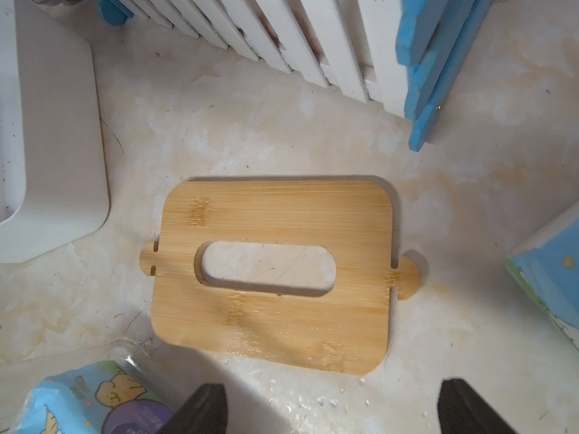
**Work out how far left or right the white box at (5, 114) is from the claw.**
It comes to 32.6 cm left.

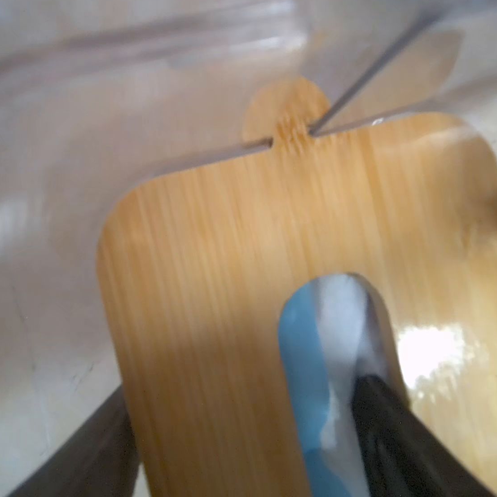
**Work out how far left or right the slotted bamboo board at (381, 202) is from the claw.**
It comes to 3.6 cm right.

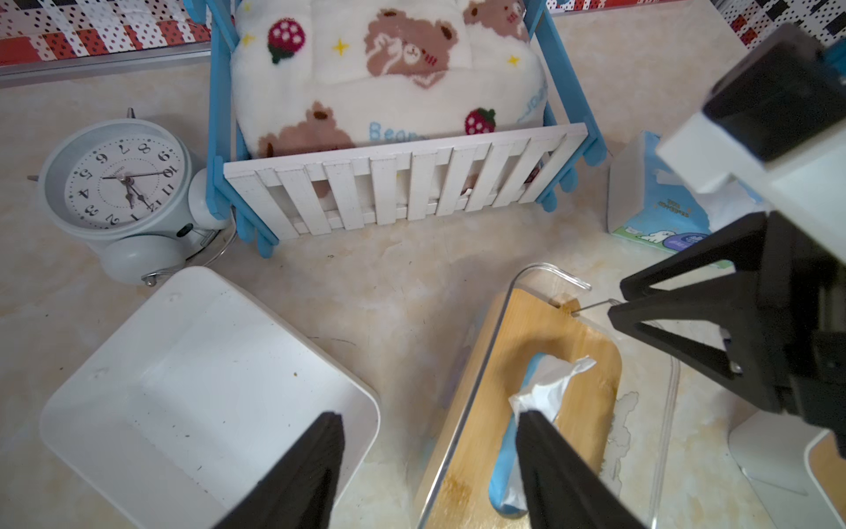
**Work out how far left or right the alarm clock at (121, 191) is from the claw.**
It comes to 24.7 cm left.

